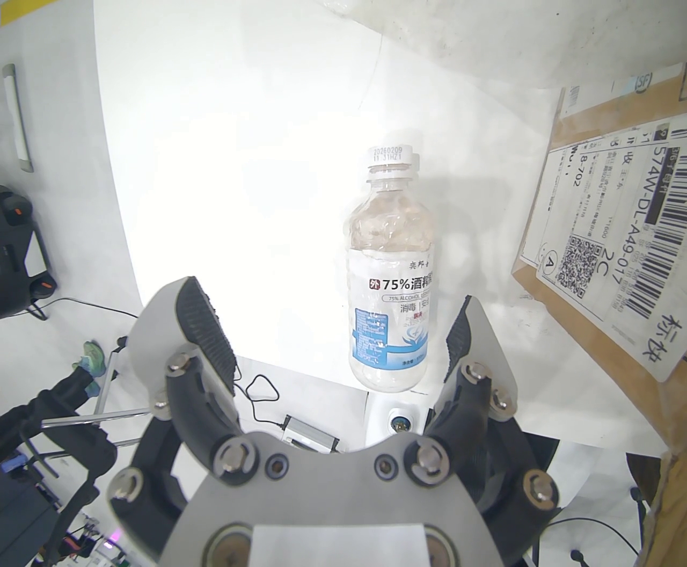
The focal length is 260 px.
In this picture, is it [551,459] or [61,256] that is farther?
[61,256]

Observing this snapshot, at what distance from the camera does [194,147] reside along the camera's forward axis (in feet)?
0.761

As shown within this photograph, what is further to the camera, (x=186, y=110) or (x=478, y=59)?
(x=186, y=110)

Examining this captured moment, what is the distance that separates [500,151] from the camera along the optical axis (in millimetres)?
174

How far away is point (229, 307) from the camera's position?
296 mm

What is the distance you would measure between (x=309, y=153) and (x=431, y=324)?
184mm

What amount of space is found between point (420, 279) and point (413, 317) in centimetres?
2.7

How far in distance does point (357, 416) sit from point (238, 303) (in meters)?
0.988

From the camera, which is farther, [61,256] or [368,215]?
[61,256]

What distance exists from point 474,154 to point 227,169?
0.675 ft

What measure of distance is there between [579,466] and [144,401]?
6.722 ft

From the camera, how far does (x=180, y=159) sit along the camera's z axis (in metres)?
0.240

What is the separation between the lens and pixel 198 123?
0.730 ft

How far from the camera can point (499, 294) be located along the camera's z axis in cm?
21.2

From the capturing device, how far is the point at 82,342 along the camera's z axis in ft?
4.888

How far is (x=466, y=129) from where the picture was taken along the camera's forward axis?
17.5 cm

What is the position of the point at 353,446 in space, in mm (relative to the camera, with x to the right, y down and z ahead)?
(88, 743, 1165)

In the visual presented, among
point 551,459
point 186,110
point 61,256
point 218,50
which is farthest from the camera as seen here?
point 61,256

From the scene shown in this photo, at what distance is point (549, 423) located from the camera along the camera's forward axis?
24.8 centimetres

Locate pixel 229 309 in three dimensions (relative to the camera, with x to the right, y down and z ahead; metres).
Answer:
(-0.123, 0.028, 0.298)

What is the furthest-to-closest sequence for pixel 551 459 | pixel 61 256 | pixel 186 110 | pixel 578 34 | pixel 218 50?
pixel 61 256, pixel 551 459, pixel 186 110, pixel 218 50, pixel 578 34

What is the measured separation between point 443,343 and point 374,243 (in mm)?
140

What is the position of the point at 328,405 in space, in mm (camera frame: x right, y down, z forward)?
(-27, 524, 1116)
